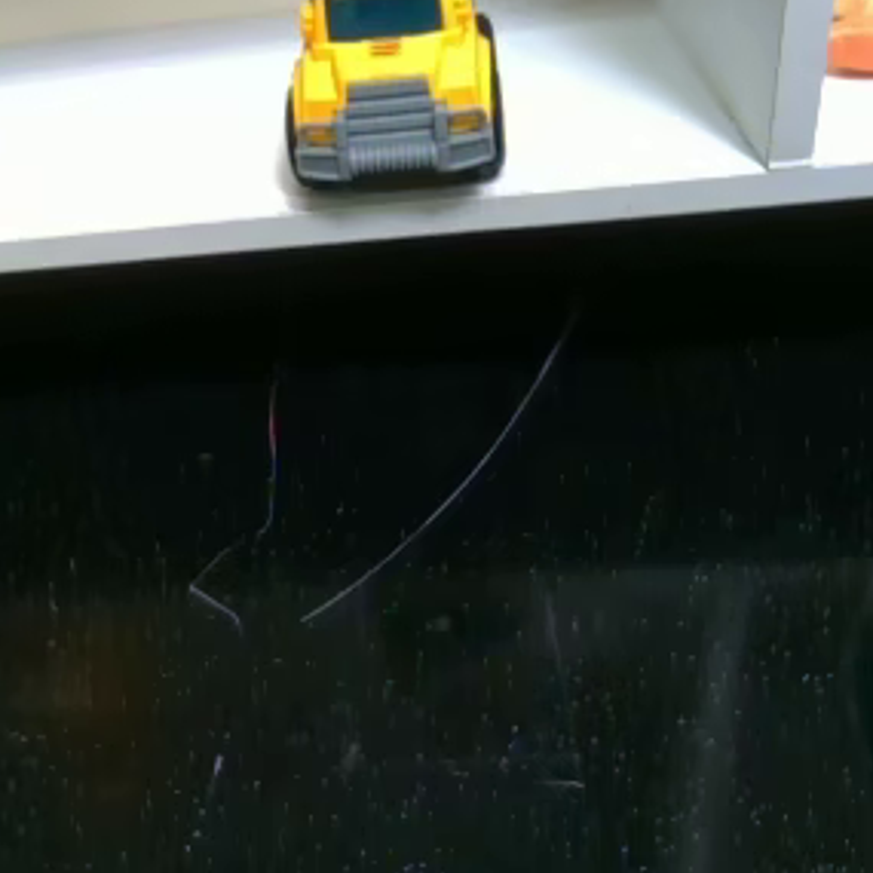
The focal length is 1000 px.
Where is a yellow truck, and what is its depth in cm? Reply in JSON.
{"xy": [393, 120], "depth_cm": 26.5}
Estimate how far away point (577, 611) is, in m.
0.281
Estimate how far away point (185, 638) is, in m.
0.292
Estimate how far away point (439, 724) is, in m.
0.257
